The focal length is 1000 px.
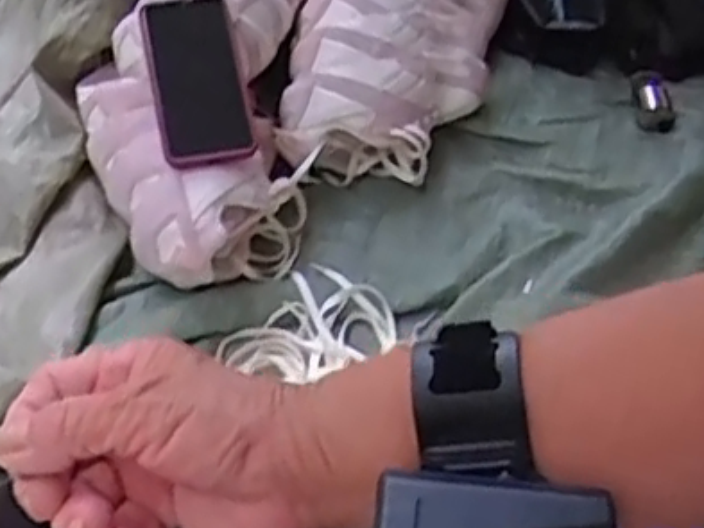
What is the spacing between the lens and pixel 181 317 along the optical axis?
35.58 inches

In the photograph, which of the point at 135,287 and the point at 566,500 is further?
the point at 135,287

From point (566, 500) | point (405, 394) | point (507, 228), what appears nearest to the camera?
point (566, 500)

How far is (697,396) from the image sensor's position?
0.994ft

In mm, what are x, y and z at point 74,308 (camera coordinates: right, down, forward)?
(-239, 38, 871)

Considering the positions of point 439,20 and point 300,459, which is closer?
point 300,459

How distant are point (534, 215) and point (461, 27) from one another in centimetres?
23.0

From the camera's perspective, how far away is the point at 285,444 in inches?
13.37

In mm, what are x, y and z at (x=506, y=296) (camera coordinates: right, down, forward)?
(144, 30, 940)

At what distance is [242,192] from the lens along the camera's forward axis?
2.904 feet

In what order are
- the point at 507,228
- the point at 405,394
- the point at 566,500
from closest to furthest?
the point at 566,500 < the point at 405,394 < the point at 507,228

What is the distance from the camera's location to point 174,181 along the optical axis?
85.9cm

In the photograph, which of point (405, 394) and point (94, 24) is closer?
point (405, 394)

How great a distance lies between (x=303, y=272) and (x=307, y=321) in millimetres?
58

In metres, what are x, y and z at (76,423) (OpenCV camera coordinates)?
(-0.092, 0.053, 0.339)

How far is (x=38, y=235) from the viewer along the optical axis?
925 mm

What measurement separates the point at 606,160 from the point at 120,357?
80.9cm

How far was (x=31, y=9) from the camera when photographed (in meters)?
1.039

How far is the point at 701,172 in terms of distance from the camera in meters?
1.031

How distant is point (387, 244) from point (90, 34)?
0.354 meters

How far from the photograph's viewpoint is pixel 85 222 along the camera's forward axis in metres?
0.937

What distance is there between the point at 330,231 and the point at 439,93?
0.589 ft

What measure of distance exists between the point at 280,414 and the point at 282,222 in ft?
2.048
